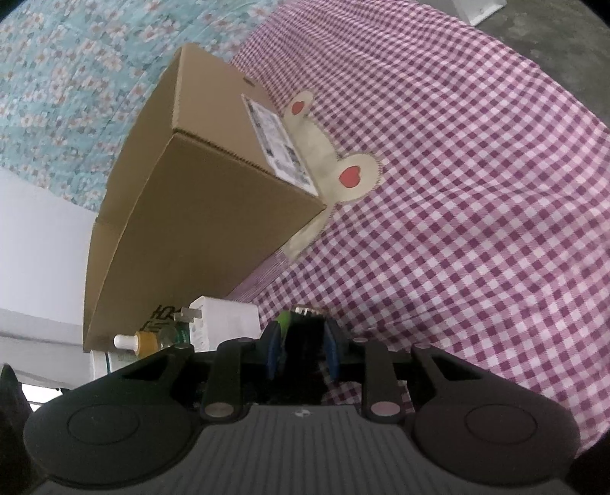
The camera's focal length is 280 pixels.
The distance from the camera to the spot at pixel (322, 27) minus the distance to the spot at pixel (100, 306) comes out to 5.4 cm.
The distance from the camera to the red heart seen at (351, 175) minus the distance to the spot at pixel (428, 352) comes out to 9.8 cm.
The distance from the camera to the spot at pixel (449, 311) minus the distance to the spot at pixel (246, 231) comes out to -6.1 cm.
